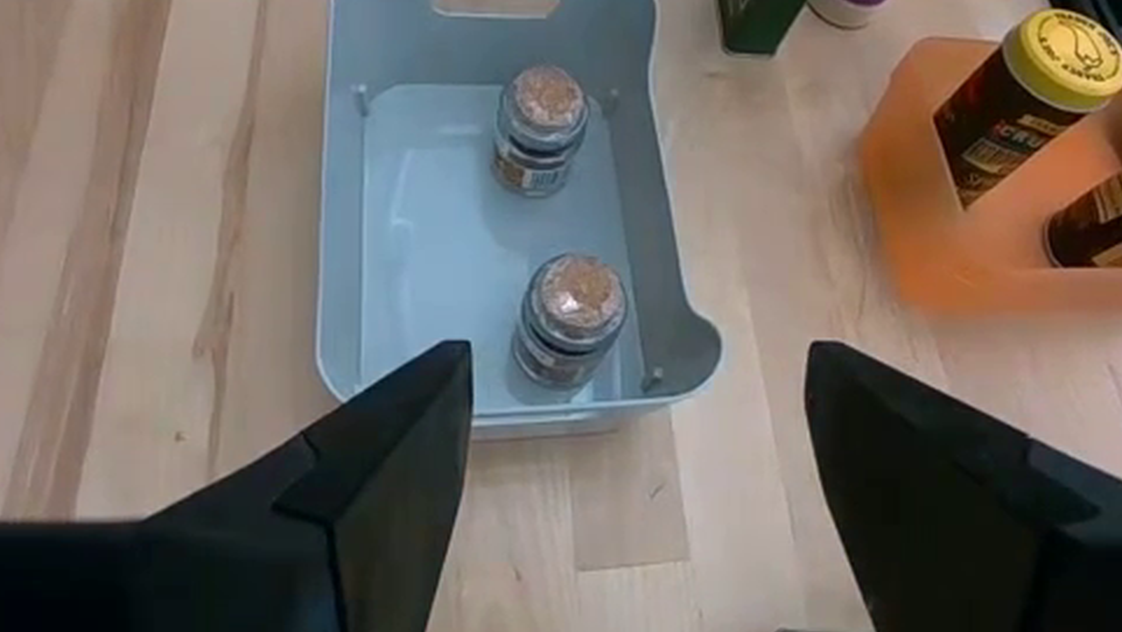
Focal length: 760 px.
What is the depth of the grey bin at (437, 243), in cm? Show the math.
True span ≈ 14.6 cm
Edge pixels: (323, 192), (668, 203)
Apparent span = sqrt((668 - 323)^2 + (203 - 192)^2) = 345 px
Distance = focal length * true span / apparent span = 760 * 14.6 / 345 = 32.2 cm
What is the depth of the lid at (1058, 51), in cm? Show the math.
True span ≈ 4.7 cm
Edge pixels: (1026, 19), (1107, 100)
Apparent span = sqrt((1107 - 1026)^2 + (100 - 19)^2) = 115 px
Distance = focal length * true span / apparent span = 760 * 4.7 / 115 = 31.1 cm
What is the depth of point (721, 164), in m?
0.396
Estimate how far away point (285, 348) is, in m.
0.316
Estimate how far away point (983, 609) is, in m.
0.067
